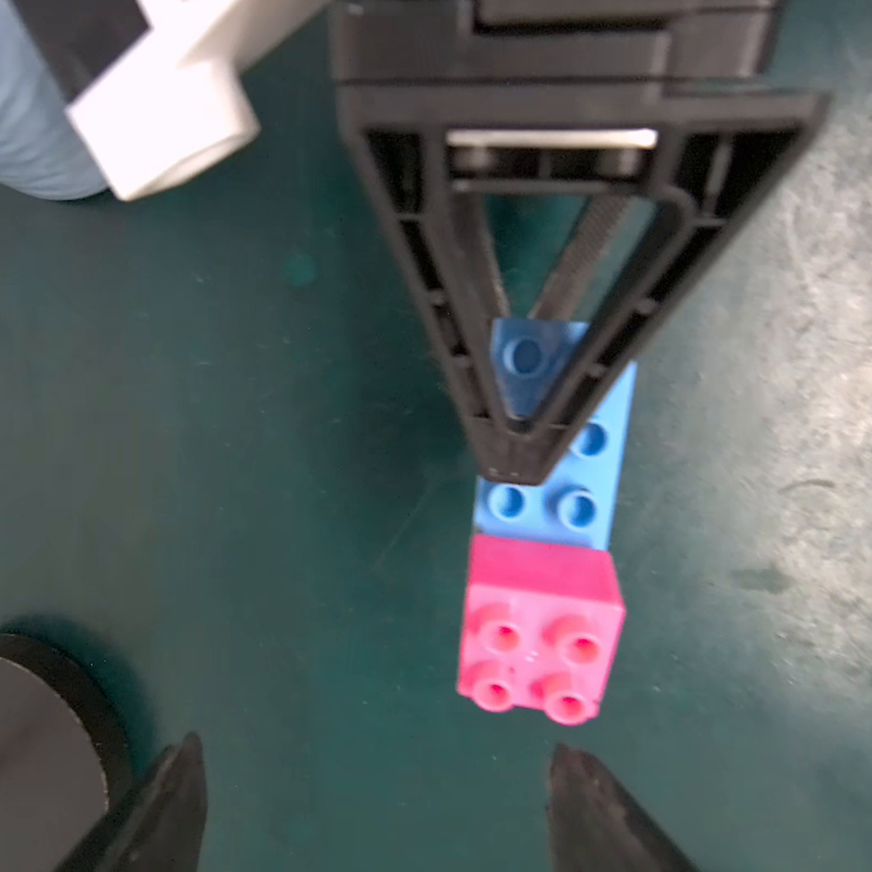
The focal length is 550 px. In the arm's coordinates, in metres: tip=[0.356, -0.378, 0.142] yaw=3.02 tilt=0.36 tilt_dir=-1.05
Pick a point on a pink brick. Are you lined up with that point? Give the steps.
Pink brick: at (538, 650)
Where the gripper would land: (452, 545)
Gap right in the picture ≈ 0.027 m
Gap up in the picture ≈ 0.010 m, after correcting for the viewing angle (in raw pixels, the point is below the landing spot)
Picture right, in the arm's axes = (cos(yaw), sin(yaw)) = (cos(3.02), sin(3.02)) = (-0.993, 0.121)
Picture up, in the arm's axes = (-sin(yaw), cos(yaw)) = (-0.121, -0.993)
Move = gap right × picture right + gap up × picture up = 0.027 × (-0.993, 0.121) + 0.010 × (-0.121, -0.993) = (-0.028, -0.007) m
New position = tip + move = (0.356, -0.378) + (-0.028, -0.007) = (0.328, -0.385) m
Length of the move = √((-0.028)² + (-0.007)²) = 0.029 m
Lined up (within 0.02 m)? 0.029 ≥ 0.02, so no
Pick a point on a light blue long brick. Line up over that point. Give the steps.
Light blue long brick: at (546, 501)
Where the gripper would land: (452, 545)
Gap right in the picture ≈ 0.029 m
Gap up in the picture ≈ 0.036 m
Picture right, in the arm's axes = (cos(yaw), sin(yaw)) = (cos(3.02), sin(3.02)) = (-0.993, 0.121)
Picture up, in the arm's axes = (-sin(yaw), cos(yaw)) = (-0.121, -0.993)
Move = gap right × picture right + gap up × picture up = 0.029 × (-0.993, 0.121) + 0.036 × (-0.121, -0.993) = (-0.033, -0.032) m
New position = tip + move = (0.356, -0.378) + (-0.033, -0.032) = (0.323, -0.410) m
Length of the move = √((-0.033)² + (-0.032)²) = 0.046 m
Lined up already (within 0.02 m)? 0.046 ≥ 0.02, so no
